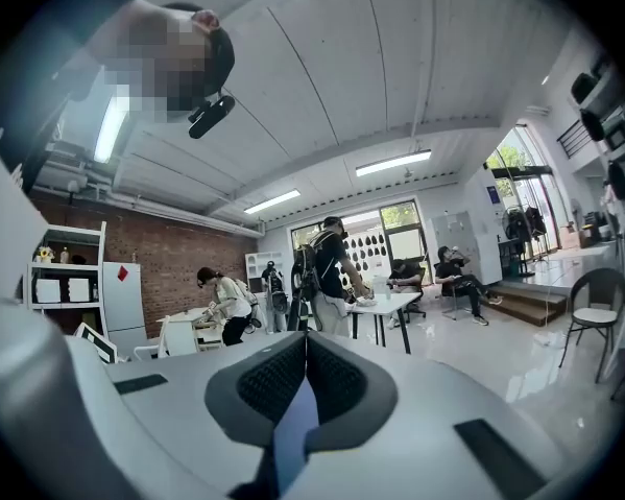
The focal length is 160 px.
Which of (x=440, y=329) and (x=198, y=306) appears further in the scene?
(x=198, y=306)

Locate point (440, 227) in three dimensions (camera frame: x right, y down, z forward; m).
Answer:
(2.646, -0.485, 2.724)

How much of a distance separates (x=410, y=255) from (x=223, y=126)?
14.362 feet

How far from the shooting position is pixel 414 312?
2.503m

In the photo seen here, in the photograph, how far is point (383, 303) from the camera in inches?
53.01

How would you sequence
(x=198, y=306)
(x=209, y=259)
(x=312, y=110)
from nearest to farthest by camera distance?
(x=312, y=110) < (x=198, y=306) < (x=209, y=259)

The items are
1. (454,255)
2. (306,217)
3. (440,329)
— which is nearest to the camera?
(440,329)

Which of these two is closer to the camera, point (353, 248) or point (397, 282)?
point (397, 282)

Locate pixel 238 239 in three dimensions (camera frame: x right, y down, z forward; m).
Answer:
(-2.089, -0.301, 4.194)

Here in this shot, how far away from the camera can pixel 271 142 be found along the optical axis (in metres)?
1.872

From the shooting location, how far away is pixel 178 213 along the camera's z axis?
2349mm

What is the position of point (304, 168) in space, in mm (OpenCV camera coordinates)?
(-126, -1253, 2270)

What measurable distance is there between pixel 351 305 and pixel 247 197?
9.809 feet

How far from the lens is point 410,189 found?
10.922 feet

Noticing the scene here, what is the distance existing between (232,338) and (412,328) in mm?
2636

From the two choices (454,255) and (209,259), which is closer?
(454,255)

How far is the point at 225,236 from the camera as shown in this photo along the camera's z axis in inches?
150.02

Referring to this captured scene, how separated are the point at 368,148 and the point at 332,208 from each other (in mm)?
2085

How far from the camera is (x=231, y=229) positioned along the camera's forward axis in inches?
144.00

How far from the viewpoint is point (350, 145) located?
2.018 m

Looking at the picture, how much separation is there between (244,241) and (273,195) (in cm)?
185.8

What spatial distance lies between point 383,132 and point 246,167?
2131 millimetres

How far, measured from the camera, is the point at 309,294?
46.00 inches
